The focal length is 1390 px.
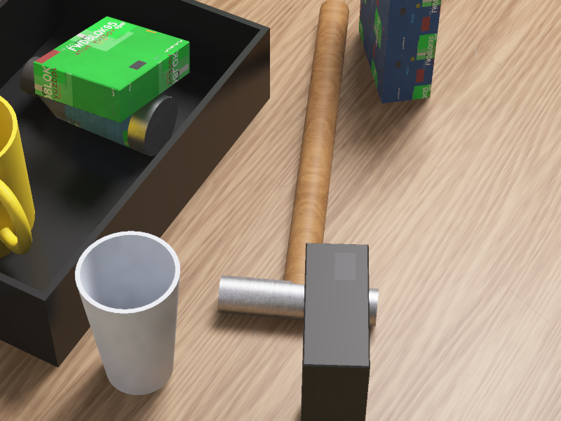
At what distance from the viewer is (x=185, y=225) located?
1.035 m

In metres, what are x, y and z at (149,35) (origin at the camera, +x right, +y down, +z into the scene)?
(-0.100, -0.134, 1.063)

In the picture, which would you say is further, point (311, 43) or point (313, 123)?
point (311, 43)

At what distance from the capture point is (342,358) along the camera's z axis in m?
0.753

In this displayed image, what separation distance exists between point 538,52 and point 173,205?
34.8 cm

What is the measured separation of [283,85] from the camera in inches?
44.61

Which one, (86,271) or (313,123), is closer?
(86,271)

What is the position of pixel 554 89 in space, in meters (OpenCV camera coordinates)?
(0.223, -0.098, 1.132)

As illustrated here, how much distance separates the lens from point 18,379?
94.4 cm

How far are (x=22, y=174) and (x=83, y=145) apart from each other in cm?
10.6

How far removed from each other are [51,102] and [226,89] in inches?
5.57

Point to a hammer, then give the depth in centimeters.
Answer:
(307, 184), 102.8 centimeters

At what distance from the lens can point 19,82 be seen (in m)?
1.130

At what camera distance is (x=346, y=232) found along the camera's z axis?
1.031 meters

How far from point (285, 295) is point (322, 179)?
0.374 feet

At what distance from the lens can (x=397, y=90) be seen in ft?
3.646

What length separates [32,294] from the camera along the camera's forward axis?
35.33 inches

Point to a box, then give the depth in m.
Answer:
[336, 332], 0.764 m

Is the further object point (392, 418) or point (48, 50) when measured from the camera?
point (48, 50)
